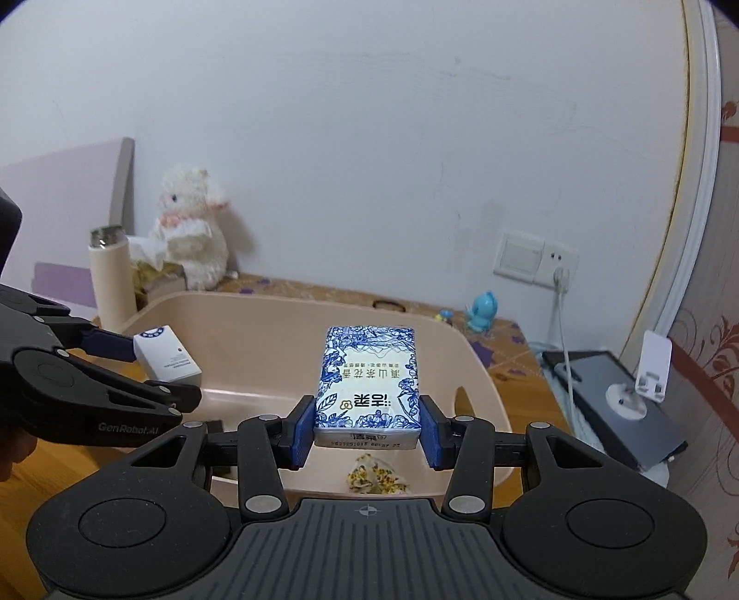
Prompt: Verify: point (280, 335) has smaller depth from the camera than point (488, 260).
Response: Yes.

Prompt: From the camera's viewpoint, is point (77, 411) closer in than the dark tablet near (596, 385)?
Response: Yes.

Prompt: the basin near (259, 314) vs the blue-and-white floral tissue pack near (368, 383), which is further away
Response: basin

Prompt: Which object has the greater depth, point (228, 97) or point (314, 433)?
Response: point (228, 97)

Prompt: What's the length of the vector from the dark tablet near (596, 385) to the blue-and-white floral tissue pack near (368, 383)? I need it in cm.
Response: 59.6

